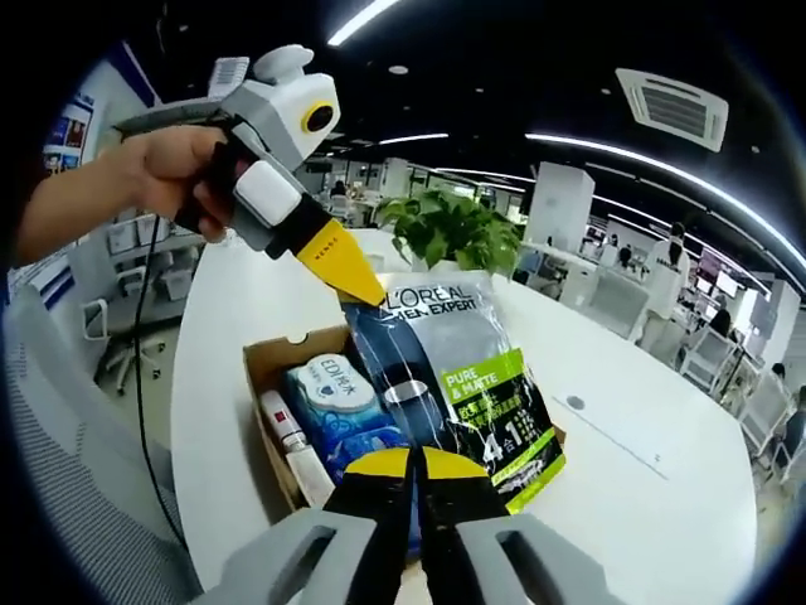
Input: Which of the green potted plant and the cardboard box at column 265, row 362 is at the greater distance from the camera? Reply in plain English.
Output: Between the green potted plant and the cardboard box at column 265, row 362, the more distant from the lens is the green potted plant.
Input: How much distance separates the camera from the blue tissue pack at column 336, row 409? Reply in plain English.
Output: The distance from the camera to the blue tissue pack at column 336, row 409 is 0.259 metres.
